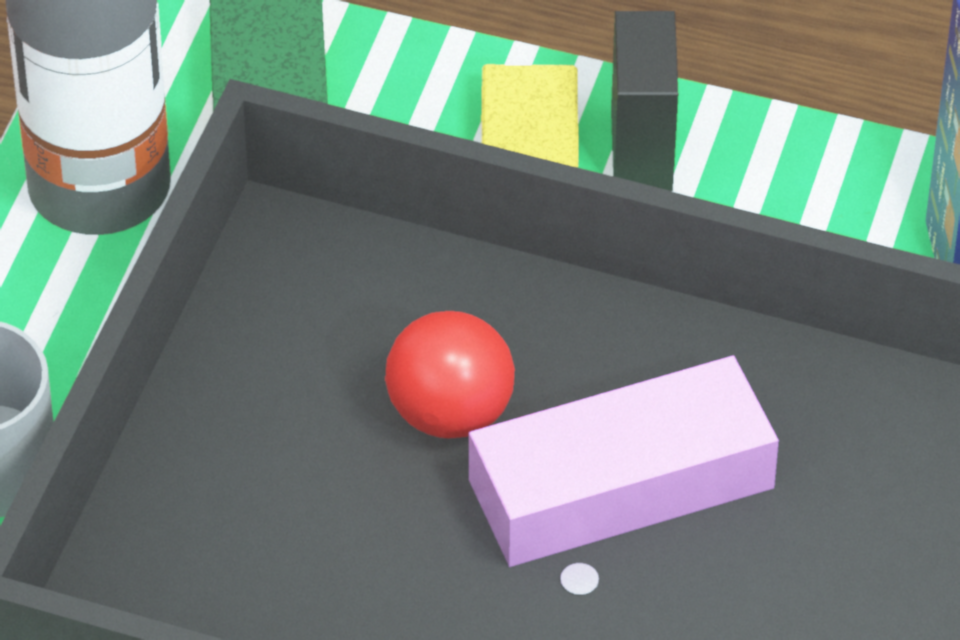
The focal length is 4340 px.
What's the length of the vector from the coin seen at (579, 579) to the box seen at (644, 97)? (in centimetres) Round it. Say it as you would aloud.
thirty-one centimetres

For the log: distance between the point at (146, 6) and the sponge seen at (532, 110)? (in centimetres) Round it. Say it as you would aloud.
twenty-seven centimetres

Would you say the sponge seen at (532, 110) sits under 530 centimetres away from the camera? True or false?
true

